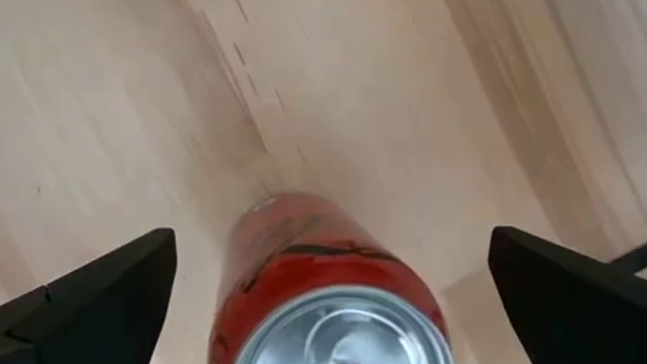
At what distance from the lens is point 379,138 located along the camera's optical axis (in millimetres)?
231

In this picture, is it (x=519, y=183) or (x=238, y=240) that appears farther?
(x=519, y=183)

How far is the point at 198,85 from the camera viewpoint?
0.705ft

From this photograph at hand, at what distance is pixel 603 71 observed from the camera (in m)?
0.246

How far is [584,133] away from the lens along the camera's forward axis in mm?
248

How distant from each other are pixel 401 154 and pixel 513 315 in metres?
0.139

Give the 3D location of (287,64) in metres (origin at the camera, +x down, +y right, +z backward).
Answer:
(-0.056, -0.017, -0.220)

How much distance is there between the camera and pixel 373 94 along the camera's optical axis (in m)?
0.228

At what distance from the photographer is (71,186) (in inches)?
8.29

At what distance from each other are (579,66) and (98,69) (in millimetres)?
237

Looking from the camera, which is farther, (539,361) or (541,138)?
(541,138)

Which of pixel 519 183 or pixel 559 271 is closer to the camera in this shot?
pixel 559 271

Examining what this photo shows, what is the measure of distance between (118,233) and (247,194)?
63mm

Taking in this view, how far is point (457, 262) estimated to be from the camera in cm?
24.4

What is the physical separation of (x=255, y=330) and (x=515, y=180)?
0.594 ft

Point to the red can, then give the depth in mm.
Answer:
(320, 333), 108 mm

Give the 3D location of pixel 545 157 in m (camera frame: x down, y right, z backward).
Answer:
(-0.013, 0.113, -0.246)

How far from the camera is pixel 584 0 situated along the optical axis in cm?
24.1
